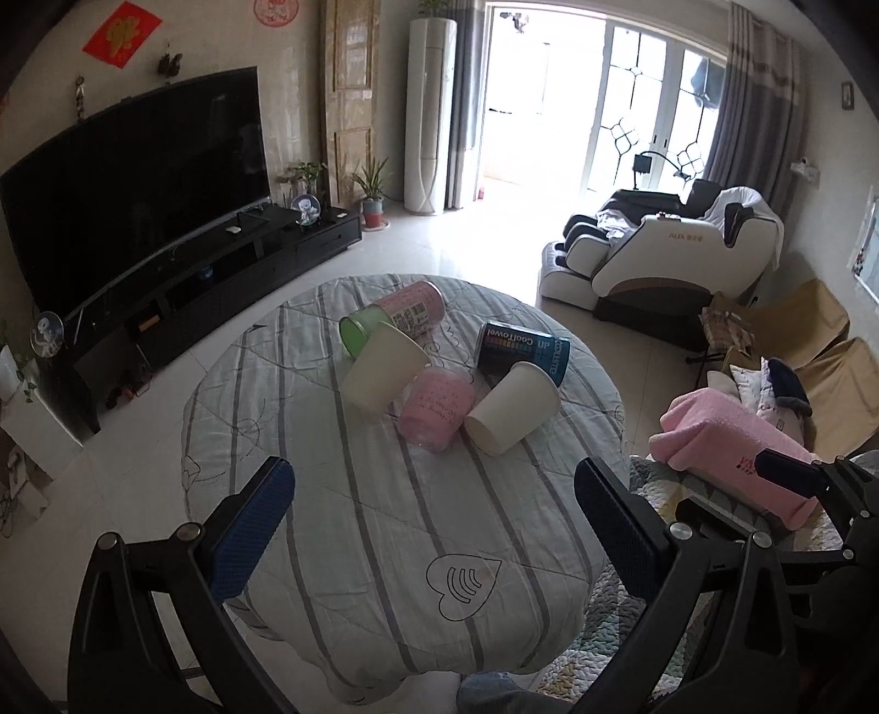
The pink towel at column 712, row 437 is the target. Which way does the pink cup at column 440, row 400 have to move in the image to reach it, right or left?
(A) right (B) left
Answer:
A
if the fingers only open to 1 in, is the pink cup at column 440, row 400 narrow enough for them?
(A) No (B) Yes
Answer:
A
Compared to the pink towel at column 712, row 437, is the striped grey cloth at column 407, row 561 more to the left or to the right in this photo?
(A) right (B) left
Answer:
B
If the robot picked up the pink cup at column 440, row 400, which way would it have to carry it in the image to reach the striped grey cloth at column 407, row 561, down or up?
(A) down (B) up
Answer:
A
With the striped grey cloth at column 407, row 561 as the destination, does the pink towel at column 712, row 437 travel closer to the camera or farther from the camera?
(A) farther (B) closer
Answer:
B
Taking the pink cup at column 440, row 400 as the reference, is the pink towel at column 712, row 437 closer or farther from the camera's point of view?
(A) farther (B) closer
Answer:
A
